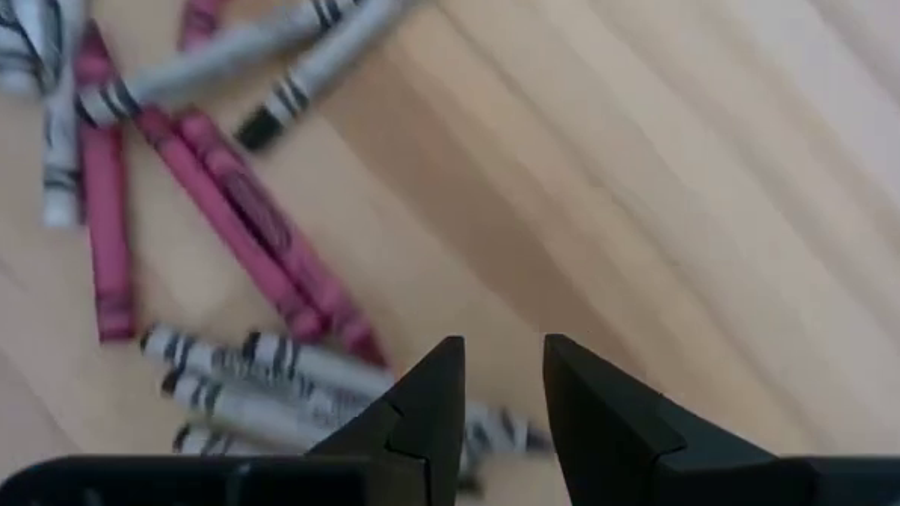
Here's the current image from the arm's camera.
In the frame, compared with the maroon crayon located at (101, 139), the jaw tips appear lower.
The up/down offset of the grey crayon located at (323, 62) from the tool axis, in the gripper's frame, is 6.2 centimetres up.
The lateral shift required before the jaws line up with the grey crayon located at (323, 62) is 5.0 centimetres to the left.
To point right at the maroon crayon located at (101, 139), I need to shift 11.1 centimetres to the left and 4.2 centimetres up.
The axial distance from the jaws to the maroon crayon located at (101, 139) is 4.3 centimetres.
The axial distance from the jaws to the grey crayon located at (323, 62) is 5.5 centimetres.
